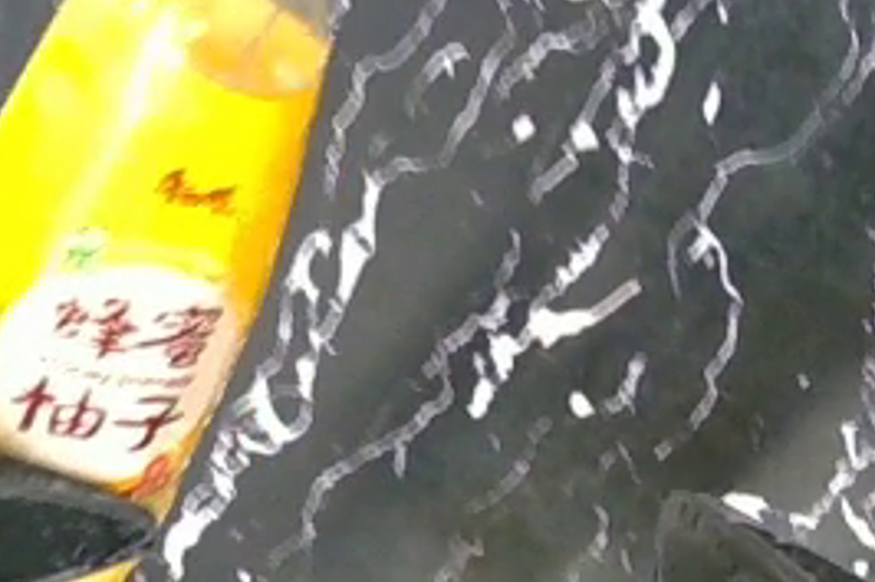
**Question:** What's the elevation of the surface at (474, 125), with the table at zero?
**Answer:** Its height is 0.0 in.

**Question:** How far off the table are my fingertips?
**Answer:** The drop is 9.4 in.

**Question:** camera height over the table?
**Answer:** It's 14.3 in up.

